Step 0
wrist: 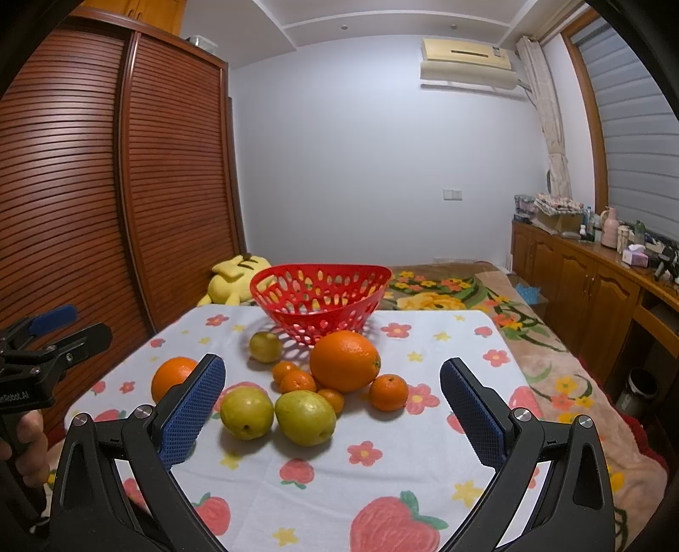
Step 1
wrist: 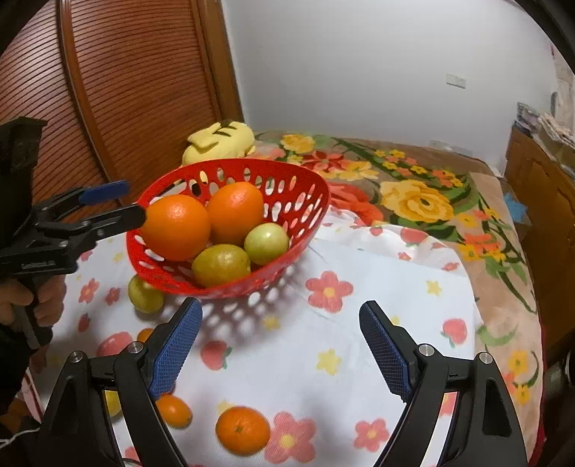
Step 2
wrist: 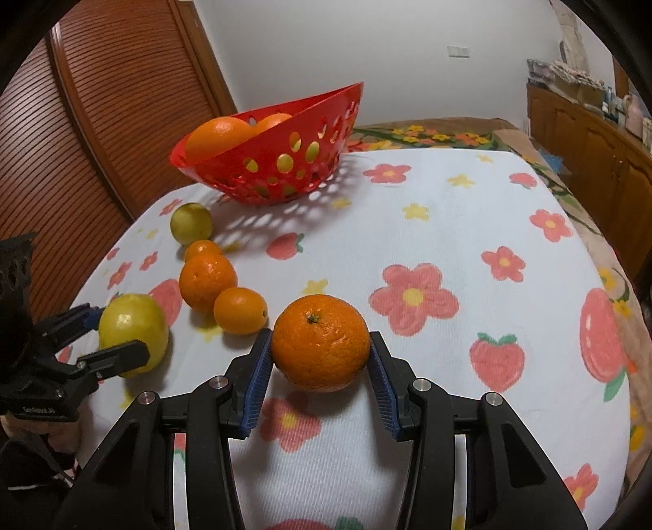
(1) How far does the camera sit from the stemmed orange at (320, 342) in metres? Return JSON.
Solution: {"result_m": 0.1}
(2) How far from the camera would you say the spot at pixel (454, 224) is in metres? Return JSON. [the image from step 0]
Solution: {"result_m": 2.1}
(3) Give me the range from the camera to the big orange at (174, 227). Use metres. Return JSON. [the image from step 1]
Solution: {"result_m": 0.2}
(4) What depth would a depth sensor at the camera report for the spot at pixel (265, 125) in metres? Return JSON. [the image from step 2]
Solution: {"result_m": 0.3}
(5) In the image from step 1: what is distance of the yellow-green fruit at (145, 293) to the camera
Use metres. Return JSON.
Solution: {"result_m": 0.2}
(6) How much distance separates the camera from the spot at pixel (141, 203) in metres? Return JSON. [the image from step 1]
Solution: {"result_m": 0.3}
